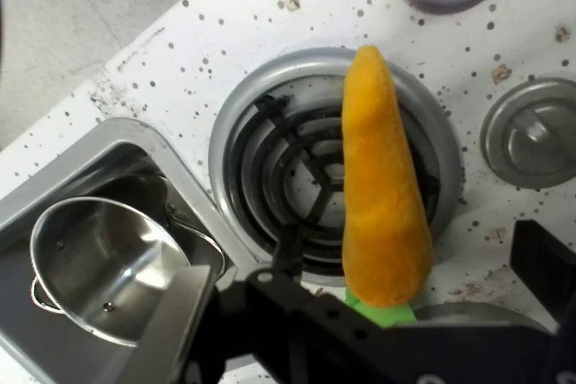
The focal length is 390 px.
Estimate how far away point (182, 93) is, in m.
0.213
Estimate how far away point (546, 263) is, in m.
0.137
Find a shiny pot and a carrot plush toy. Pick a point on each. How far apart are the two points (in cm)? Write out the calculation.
Shiny pot: at (101, 255), depth ≈ 34.0 cm
Carrot plush toy: at (381, 186), depth ≈ 16.9 cm
Offset in the image plane ≈ 23.2 cm
Depth offset = 34.0 − 16.9 = 17.1 cm
Distance = √(offset in the image plane² + depth offset²) = √(23.2² + 17.1²) = 28.8 cm
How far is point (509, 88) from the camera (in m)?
0.184
